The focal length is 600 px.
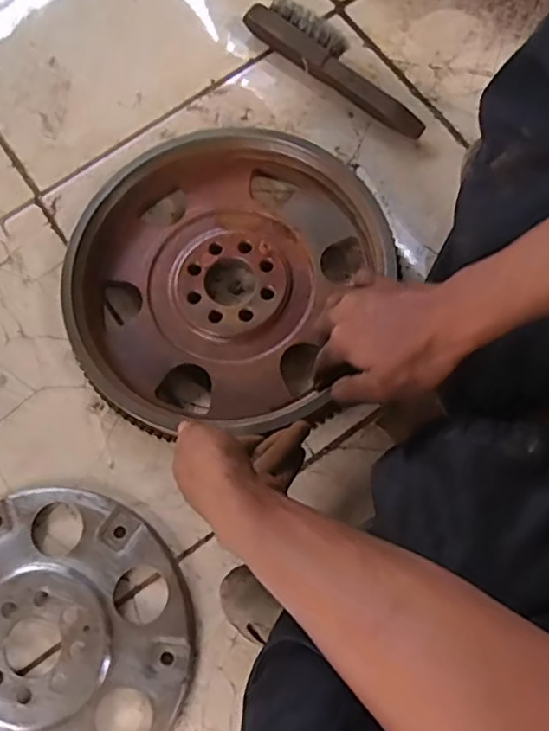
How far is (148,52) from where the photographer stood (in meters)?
0.71

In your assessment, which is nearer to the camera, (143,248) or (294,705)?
(294,705)

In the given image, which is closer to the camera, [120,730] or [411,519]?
[411,519]

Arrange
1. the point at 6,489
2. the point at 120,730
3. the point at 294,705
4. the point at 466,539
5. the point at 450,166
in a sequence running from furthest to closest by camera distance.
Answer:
1. the point at 450,166
2. the point at 6,489
3. the point at 120,730
4. the point at 466,539
5. the point at 294,705

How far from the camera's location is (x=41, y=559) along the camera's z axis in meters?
0.54

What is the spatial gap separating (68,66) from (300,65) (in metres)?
0.27

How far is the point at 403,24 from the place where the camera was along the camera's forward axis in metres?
0.69

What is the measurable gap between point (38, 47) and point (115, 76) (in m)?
0.10

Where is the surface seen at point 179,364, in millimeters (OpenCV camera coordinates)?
(-90, 0, 575)

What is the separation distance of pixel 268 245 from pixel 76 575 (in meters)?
0.35

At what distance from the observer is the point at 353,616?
0.989ft

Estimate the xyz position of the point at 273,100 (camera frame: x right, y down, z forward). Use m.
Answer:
(0.000, -0.293, 0.674)

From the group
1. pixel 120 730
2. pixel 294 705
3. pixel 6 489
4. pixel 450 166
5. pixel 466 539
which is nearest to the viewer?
pixel 294 705

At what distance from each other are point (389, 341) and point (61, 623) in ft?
1.24

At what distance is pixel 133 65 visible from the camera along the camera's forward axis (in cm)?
70.7

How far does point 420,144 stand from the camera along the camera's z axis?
0.64 m

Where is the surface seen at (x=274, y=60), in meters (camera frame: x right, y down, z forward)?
(0.001, -0.346, 0.691)

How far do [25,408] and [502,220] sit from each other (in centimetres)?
46.9

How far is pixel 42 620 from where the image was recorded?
536 mm

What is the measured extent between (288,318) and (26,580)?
1.103 ft

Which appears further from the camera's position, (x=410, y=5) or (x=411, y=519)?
(x=410, y=5)

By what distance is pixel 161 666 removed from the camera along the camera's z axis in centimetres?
51.1

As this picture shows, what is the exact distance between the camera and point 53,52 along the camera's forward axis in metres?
0.71
